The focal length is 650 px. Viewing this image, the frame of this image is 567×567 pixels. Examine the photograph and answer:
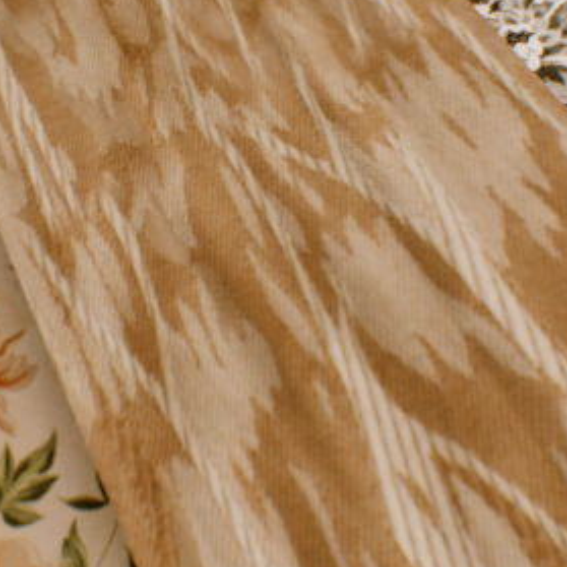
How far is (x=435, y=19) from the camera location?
906 millimetres

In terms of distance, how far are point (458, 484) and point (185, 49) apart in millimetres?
644

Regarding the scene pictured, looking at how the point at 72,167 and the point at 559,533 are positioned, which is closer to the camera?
the point at 559,533

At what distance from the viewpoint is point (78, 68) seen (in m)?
0.91

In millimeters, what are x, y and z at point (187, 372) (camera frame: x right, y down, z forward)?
(-123, 105, 835)

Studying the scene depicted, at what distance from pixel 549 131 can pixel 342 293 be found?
0.33 m

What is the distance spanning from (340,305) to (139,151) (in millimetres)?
338

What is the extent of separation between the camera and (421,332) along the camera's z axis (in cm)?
85

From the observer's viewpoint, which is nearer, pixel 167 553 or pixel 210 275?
pixel 167 553

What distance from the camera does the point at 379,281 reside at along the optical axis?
0.86m

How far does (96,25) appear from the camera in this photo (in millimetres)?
912

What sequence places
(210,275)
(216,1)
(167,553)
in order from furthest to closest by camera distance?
(216,1) → (210,275) → (167,553)

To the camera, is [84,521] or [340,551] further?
[84,521]

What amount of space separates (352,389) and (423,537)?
0.51ft

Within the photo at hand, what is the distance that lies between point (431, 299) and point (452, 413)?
13 centimetres

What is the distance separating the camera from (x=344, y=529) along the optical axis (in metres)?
0.80

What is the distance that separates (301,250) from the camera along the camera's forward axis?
0.86m

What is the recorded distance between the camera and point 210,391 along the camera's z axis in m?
0.83

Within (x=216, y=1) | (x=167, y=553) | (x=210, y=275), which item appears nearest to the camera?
(x=167, y=553)

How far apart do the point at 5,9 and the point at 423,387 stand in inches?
32.0

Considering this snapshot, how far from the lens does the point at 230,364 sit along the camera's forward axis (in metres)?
0.84

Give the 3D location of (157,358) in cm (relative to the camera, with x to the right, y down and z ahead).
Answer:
(-16, 9, 84)

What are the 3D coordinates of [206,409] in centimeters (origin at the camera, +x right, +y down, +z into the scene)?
(-10, 15, 83)
